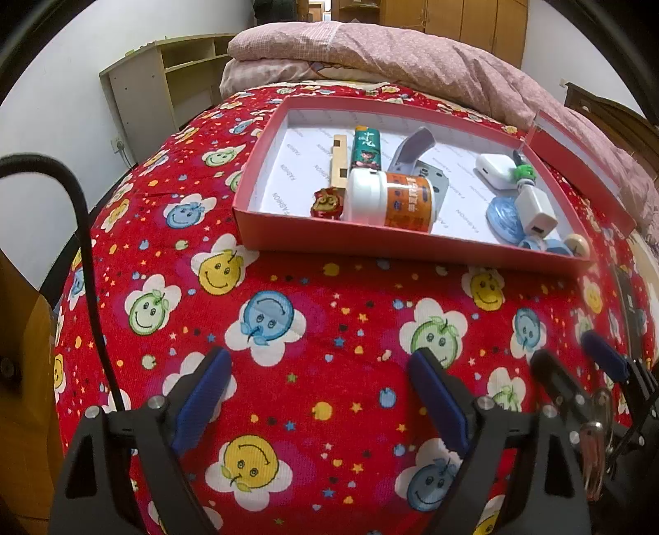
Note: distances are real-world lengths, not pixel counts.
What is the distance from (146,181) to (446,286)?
0.846 ft

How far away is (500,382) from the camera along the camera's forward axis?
103 millimetres

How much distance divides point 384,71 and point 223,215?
634mm

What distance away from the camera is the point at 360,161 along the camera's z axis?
170 mm

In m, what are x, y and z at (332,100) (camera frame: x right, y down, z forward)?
(0.013, -0.178, 0.201)

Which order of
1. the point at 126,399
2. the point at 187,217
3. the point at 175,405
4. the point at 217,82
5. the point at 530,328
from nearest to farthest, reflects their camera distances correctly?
the point at 175,405
the point at 126,399
the point at 530,328
the point at 187,217
the point at 217,82

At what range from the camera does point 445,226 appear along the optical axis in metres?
0.153

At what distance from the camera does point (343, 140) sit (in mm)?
185

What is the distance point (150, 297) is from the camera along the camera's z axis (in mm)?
128

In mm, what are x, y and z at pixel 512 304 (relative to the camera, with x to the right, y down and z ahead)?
(125, 15, 126)

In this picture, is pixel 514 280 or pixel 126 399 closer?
pixel 126 399

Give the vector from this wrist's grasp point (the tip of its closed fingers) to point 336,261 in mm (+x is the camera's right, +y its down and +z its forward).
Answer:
(10, -46, 10)

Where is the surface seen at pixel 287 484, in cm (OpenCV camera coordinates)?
(-1.4, 9.1, 8.5)

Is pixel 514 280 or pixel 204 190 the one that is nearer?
pixel 514 280

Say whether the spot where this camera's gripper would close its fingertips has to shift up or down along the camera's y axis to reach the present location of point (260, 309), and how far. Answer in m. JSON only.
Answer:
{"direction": "up", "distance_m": 0.021}

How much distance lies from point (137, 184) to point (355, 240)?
0.217 meters

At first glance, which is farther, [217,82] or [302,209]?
[217,82]

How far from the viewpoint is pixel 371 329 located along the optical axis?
0.397ft

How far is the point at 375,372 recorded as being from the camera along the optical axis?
11.1 centimetres

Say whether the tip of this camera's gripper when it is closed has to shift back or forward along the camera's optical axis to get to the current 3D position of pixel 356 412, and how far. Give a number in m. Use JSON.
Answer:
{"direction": "back", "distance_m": 0.028}

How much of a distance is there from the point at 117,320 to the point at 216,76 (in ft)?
7.225

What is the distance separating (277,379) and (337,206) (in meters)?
0.098

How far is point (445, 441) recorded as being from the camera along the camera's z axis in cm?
6.5

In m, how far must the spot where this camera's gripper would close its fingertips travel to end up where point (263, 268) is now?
0.052

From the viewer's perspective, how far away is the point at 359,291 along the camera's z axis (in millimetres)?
131

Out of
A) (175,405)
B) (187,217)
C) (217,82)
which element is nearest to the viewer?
(175,405)

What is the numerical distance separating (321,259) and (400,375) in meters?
0.075
